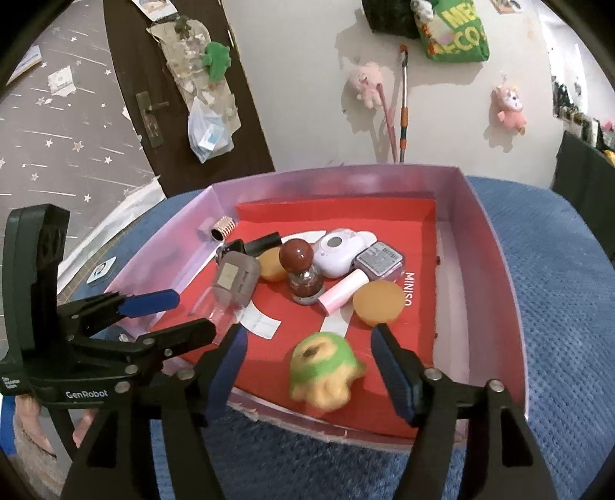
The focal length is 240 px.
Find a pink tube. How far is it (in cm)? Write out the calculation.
Pixel: (341, 294)
Edges: (322, 307), (365, 275)
Apparent size = sqrt((365 - 322)**2 + (307 - 275)**2) = 54 px
Physical size ~ 4.2 cm
Depth = focal length * physical size / apparent size = 240 * 4.2 / 54 = 18.7 cm
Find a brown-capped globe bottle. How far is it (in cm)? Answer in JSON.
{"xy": [303, 273], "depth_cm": 18.4}
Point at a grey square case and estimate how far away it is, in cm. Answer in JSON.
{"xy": [236, 278], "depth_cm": 20.1}
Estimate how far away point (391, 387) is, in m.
0.084
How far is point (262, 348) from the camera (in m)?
0.175
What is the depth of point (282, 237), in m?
0.277
